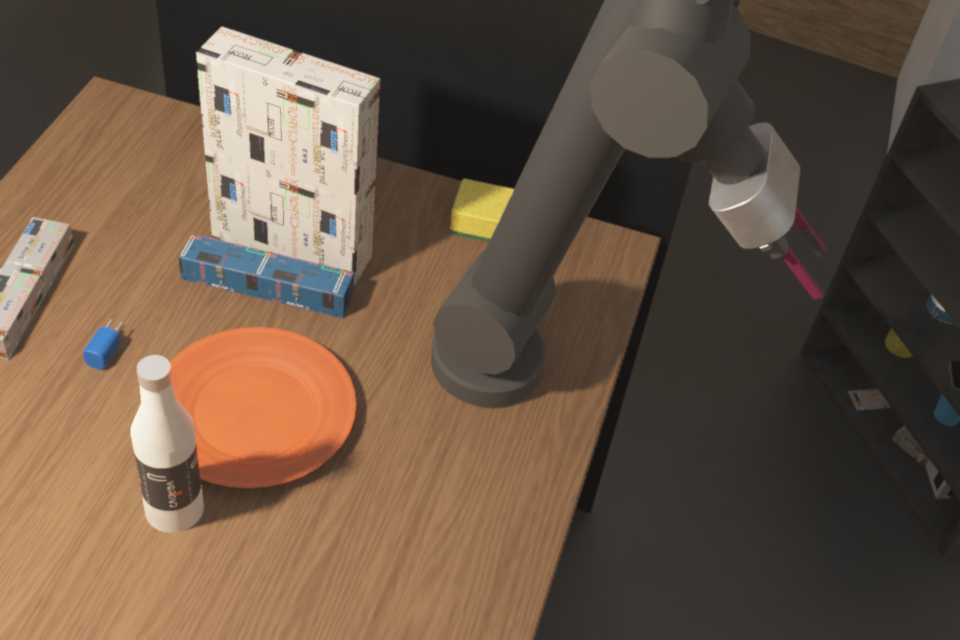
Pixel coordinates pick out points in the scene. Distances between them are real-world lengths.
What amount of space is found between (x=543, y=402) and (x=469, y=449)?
0.372 feet

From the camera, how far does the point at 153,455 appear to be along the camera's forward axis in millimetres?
1202

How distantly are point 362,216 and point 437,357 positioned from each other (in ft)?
0.639

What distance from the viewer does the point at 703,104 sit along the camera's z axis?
0.990 m

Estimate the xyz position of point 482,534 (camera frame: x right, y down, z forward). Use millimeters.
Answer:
(3, 228, 1337)

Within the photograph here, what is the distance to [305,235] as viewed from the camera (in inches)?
60.03

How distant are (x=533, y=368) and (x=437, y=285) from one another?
7.69 inches

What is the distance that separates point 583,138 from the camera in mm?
1154

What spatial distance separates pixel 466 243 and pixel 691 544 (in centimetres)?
110.0

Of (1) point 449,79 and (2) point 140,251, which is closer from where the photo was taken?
(2) point 140,251

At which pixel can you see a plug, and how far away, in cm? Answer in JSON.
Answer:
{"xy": [102, 346], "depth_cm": 142.0}

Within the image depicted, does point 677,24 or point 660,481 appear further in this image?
point 660,481

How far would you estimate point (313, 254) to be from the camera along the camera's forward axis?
154.3cm

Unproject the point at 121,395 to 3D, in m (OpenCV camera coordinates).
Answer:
(-0.403, 0.085, 1.414)

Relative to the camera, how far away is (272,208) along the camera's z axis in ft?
4.967

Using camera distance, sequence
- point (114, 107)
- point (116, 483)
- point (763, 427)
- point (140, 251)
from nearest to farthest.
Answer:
point (116, 483)
point (140, 251)
point (114, 107)
point (763, 427)

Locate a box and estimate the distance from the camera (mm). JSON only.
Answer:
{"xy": [267, 275], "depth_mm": 1505}

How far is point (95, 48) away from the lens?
335.3 cm

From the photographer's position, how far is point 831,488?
260.9cm
